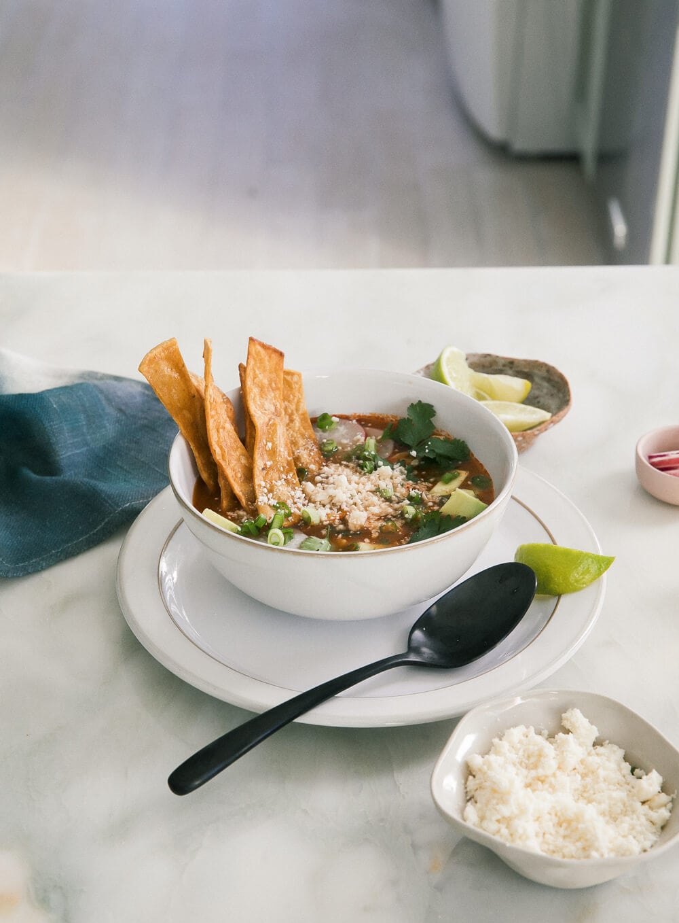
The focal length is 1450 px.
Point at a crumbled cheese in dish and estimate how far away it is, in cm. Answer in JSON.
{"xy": [565, 794], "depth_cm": 61.9}
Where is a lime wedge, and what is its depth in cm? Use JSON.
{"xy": [562, 567], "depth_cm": 73.6}
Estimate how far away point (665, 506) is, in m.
0.848
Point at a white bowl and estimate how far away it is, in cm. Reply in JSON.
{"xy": [360, 569], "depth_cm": 67.4}
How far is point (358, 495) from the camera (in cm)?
75.5
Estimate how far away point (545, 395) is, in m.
0.924
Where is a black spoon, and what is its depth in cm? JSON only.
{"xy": [427, 645], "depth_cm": 70.1}
